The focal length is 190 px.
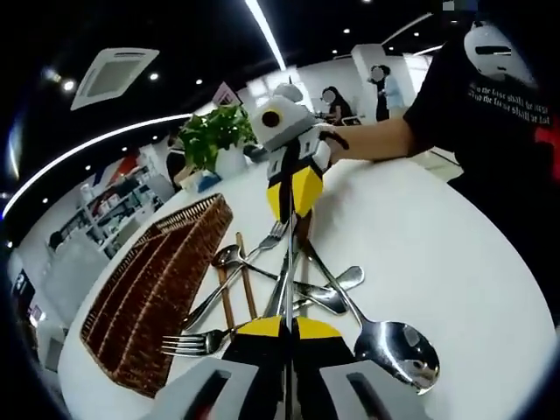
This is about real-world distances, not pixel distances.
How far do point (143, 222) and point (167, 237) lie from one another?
9.142 feet

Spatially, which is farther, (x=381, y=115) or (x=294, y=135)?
(x=381, y=115)

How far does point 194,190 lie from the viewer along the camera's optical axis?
762 mm

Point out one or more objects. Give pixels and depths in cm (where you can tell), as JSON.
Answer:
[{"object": "black T-shirt", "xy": [490, 105]}, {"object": "brown wicker cutlery basket", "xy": [157, 289], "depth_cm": 14.4}, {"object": "large spoon", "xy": [398, 350], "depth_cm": 8.0}, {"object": "potted green plant", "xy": [214, 136], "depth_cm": 57.6}, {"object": "fork", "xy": [197, 343], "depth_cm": 12.9}, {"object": "white table", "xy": [437, 245], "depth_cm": 13.3}]

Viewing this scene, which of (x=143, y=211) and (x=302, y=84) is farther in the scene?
(x=302, y=84)

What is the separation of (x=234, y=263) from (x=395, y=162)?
34.0 centimetres

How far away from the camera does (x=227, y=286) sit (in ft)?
0.622

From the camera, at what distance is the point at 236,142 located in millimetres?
640

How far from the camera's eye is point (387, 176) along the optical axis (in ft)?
0.893

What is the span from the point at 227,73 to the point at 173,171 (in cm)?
354.3

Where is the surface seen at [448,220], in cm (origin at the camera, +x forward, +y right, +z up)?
(14.9, 17.4, 0.8)

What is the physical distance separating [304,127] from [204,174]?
0.702 meters

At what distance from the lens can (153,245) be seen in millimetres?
292

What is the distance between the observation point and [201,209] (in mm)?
355

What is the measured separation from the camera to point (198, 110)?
387.9 cm

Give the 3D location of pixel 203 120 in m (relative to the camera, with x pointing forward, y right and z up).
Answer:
(0.604, -0.358, 0.438)

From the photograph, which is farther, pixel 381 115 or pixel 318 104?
pixel 318 104

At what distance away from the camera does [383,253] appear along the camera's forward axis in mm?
155
